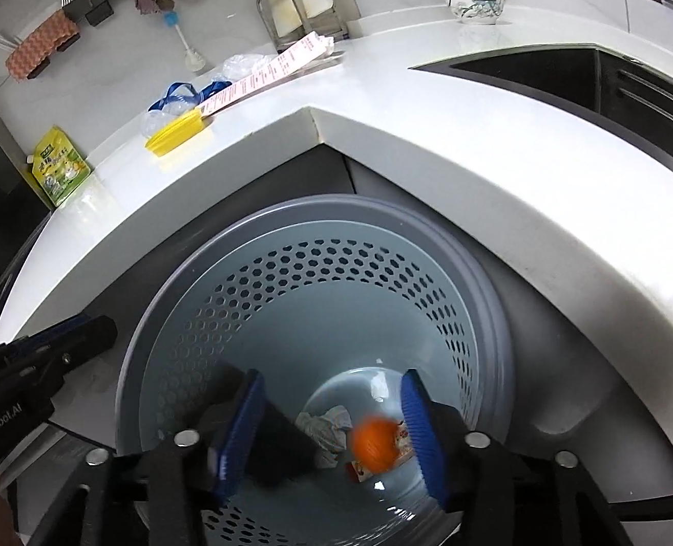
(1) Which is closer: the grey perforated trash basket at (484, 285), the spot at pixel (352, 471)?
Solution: The grey perforated trash basket at (484, 285).
